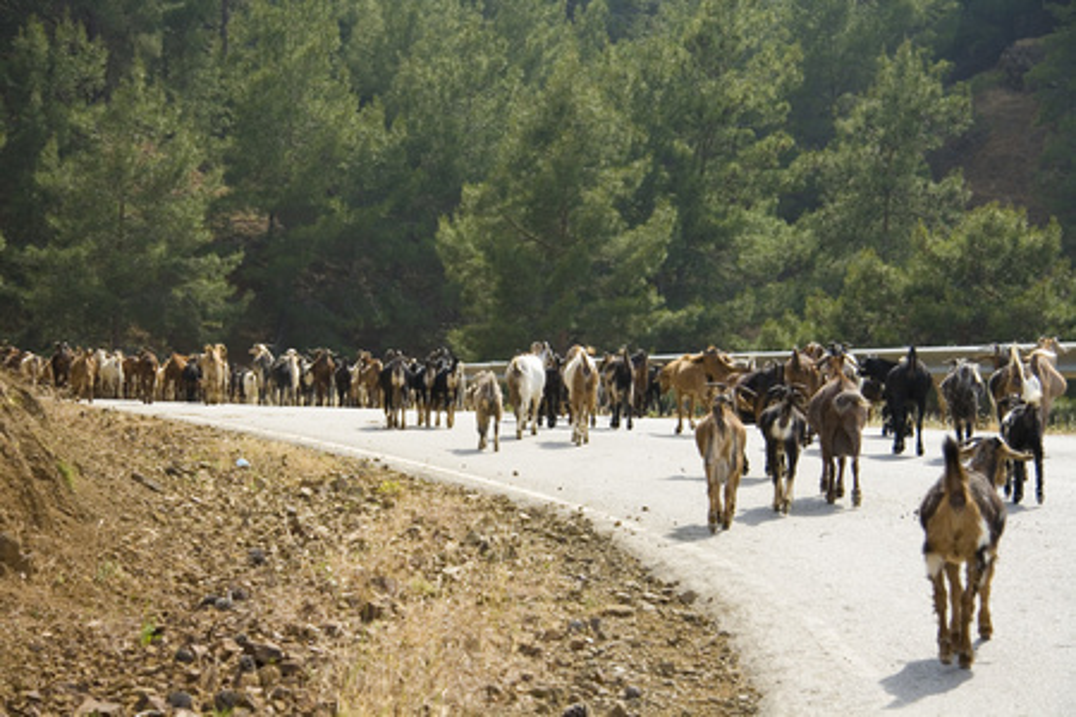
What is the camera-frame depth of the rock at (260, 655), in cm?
839.8
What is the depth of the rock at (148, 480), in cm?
1283.2
